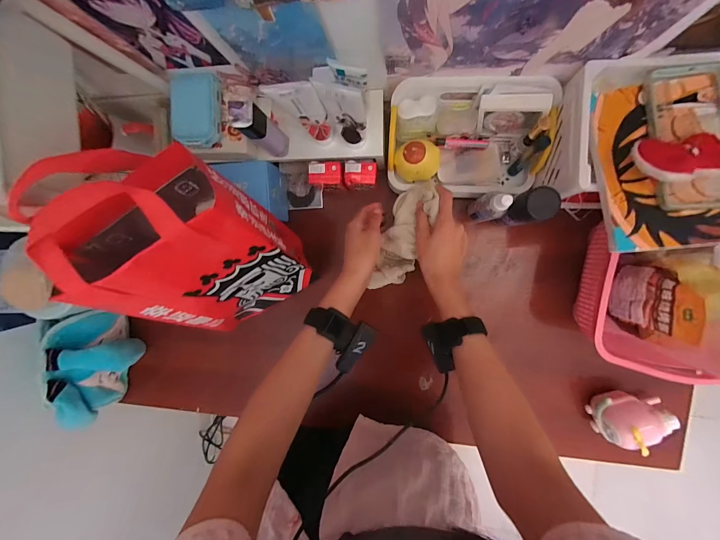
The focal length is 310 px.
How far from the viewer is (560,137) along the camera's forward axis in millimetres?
418

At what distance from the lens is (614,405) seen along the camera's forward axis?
48.0cm

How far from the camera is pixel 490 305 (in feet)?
1.771

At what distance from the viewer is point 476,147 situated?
1.557 feet

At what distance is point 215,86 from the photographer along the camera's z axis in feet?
1.368

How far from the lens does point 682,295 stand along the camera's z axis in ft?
1.229

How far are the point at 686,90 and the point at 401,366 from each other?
0.572 m

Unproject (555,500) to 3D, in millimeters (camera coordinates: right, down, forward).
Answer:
(181, 213, 283)

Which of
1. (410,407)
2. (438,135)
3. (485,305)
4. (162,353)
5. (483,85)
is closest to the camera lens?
(483,85)

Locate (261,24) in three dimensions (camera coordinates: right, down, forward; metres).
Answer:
(-0.102, -0.254, 0.317)

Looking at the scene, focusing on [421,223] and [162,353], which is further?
[162,353]

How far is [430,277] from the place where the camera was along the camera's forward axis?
0.425 m

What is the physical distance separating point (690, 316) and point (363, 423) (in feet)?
1.510

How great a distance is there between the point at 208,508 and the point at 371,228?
1.112 ft

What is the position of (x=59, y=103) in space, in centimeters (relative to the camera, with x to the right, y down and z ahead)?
(-29.9, -16.6, 30.5)

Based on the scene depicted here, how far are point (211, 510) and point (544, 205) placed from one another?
0.472 meters

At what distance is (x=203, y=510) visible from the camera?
0.253 meters

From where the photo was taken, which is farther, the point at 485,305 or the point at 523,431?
the point at 485,305

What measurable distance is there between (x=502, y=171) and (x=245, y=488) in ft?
1.759

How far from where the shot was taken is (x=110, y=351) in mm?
580

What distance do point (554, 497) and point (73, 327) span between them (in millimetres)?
742

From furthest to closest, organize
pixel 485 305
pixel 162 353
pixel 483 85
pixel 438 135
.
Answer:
pixel 162 353, pixel 485 305, pixel 438 135, pixel 483 85

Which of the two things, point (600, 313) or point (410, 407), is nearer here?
point (600, 313)
